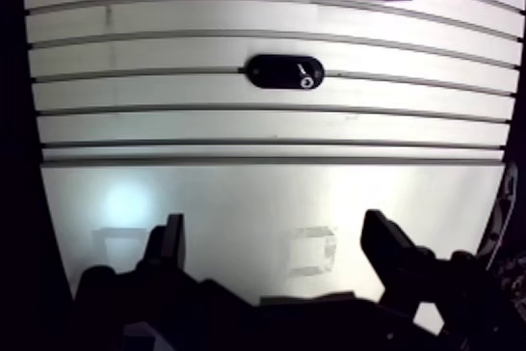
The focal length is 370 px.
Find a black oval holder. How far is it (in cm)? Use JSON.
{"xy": [285, 71], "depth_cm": 46.2}
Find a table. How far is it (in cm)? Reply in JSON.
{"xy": [188, 191], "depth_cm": 53.7}
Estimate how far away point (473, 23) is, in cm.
43.0
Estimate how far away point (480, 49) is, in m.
0.45
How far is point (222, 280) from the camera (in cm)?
61.2
